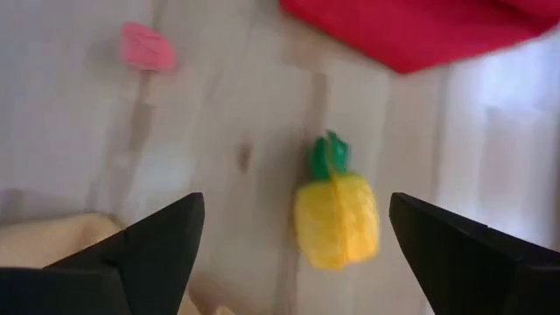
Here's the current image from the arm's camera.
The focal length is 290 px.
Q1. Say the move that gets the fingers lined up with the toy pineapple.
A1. Right by 2.1cm and down by 2.8cm

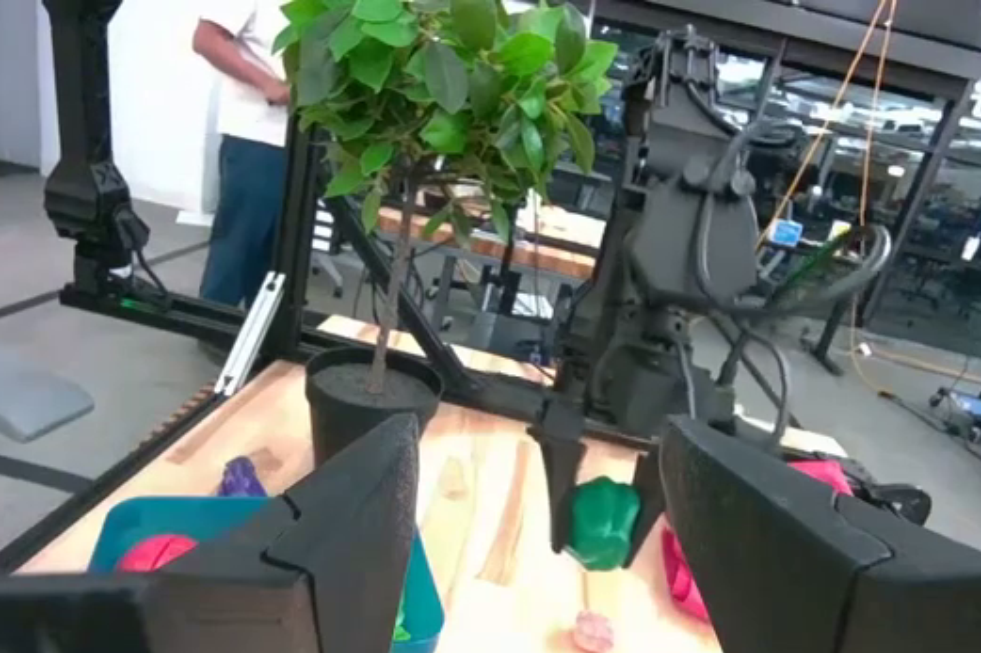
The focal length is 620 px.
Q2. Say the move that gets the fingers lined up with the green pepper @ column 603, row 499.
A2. Right by 5.2cm and down by 16.1cm

